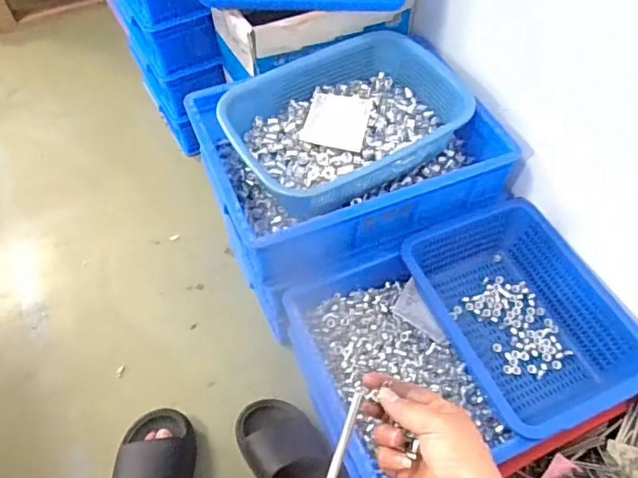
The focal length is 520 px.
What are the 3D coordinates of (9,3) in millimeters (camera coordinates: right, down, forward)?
(-803, -612, 1358)

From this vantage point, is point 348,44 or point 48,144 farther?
point 48,144

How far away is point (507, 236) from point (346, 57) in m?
0.390

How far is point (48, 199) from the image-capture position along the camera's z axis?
1.096 metres

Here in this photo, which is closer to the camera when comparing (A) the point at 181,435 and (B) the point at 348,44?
(A) the point at 181,435

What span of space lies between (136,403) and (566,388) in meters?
0.658

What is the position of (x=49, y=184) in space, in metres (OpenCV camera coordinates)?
(-0.580, -0.116, 1.125)

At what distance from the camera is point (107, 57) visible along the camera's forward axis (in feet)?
4.382

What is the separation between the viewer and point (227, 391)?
881 millimetres

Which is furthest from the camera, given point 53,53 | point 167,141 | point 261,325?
point 53,53

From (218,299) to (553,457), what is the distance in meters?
0.590

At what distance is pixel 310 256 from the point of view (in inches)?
27.58

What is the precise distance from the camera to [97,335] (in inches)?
35.19

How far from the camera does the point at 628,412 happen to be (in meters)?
0.691

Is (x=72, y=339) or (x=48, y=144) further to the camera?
(x=48, y=144)

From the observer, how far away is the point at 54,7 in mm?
1431

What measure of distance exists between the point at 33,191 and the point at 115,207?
193 mm

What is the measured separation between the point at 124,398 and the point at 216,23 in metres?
0.639

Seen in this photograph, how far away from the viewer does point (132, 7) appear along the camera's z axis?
909 mm

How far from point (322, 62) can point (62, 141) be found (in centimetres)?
68.8

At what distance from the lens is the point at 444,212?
770 mm

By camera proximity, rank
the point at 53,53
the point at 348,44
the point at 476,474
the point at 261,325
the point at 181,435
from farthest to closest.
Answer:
1. the point at 53,53
2. the point at 261,325
3. the point at 348,44
4. the point at 181,435
5. the point at 476,474

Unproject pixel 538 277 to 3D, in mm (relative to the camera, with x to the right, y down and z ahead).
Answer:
(333, 59, 798)
